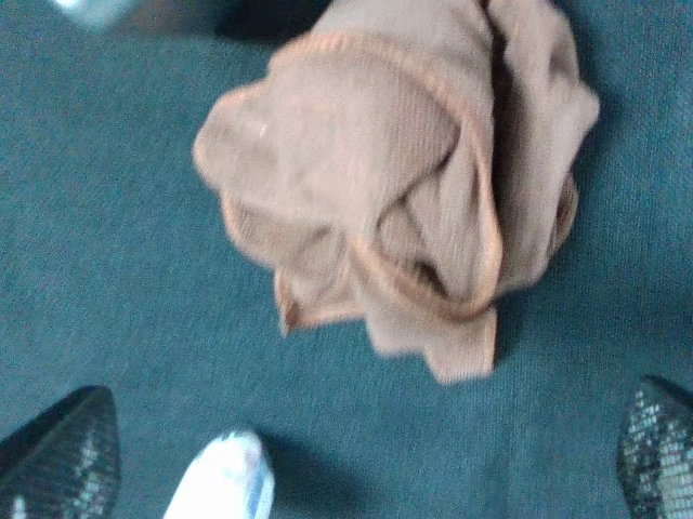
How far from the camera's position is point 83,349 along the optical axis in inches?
11.29

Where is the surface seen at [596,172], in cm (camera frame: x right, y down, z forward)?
(9.4, -3.3, 25.2)

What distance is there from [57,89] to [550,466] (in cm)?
25.7

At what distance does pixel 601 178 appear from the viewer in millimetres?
252

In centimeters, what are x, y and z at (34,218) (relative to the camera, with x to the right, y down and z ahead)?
(-12.7, -1.7, 26.8)

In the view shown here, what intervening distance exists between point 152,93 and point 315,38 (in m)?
0.10

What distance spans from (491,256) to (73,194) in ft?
0.56

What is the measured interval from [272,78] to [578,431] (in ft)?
0.66

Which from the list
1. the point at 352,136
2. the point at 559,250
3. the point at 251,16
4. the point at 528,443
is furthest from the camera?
the point at 528,443

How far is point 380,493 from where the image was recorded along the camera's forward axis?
11.98 inches

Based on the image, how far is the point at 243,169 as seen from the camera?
0.752 ft

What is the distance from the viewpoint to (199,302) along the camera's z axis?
0.909 ft

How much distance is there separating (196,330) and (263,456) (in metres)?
0.07

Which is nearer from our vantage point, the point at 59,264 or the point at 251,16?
the point at 251,16

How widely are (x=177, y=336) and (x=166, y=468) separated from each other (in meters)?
0.07

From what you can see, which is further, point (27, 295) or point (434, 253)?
point (27, 295)

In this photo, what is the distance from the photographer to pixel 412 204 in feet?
0.57

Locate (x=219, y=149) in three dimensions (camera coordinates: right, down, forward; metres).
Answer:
(-0.045, -0.039, 0.231)

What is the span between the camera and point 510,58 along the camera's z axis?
19.1 centimetres

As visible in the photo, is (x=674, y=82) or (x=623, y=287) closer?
(x=674, y=82)

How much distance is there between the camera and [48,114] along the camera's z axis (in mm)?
254

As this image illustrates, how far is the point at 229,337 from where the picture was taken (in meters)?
0.28

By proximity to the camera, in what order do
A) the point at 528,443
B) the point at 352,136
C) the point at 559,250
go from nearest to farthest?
the point at 352,136 → the point at 559,250 → the point at 528,443
